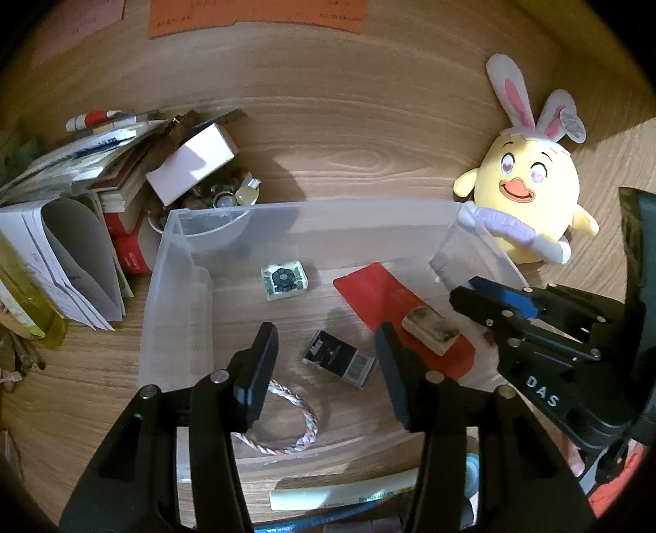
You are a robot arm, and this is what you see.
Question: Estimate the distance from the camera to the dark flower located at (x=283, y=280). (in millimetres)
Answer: About 203 mm.

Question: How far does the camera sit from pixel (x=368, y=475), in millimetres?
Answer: That's 122 mm.

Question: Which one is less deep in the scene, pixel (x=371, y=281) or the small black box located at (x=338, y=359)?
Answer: That would be the small black box located at (x=338, y=359).

